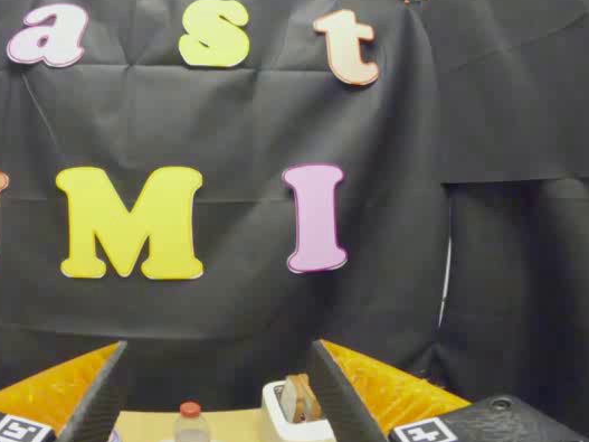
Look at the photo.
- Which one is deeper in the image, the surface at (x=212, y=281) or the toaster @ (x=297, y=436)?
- the surface at (x=212, y=281)
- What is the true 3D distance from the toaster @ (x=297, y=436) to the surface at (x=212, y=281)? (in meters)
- 0.490 m
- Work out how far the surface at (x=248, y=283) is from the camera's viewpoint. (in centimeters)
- 88.0 cm
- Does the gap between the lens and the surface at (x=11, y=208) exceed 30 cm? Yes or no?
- yes
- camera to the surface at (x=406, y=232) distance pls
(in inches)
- 38.2 in
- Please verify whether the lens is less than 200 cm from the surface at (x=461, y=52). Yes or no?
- yes
